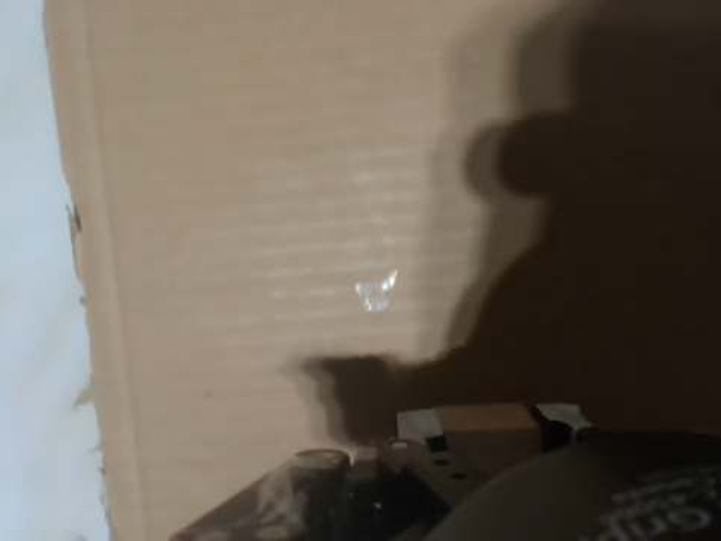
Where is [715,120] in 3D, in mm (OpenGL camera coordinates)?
(119, 50, -228)

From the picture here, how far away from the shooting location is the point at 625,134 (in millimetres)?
230

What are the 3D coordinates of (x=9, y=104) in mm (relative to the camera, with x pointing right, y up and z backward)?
(-125, 59, -246)

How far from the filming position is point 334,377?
241mm

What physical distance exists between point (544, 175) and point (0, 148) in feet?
0.632

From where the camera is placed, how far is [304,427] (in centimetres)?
24.3

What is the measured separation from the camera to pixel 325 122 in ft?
0.772

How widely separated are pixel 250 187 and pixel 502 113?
3.56 inches

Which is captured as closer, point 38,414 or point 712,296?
point 712,296

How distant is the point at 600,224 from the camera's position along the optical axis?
0.232 m

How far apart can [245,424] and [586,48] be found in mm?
175

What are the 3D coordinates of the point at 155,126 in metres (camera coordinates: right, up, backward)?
(-0.071, 0.050, -0.239)

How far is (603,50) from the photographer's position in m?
0.228

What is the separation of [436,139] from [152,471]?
0.512 feet

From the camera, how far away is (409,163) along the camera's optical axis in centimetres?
23.5

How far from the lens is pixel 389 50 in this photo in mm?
233

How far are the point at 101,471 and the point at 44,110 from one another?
0.131 m

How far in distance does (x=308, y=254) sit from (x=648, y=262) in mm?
117

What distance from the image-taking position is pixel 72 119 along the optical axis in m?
0.241
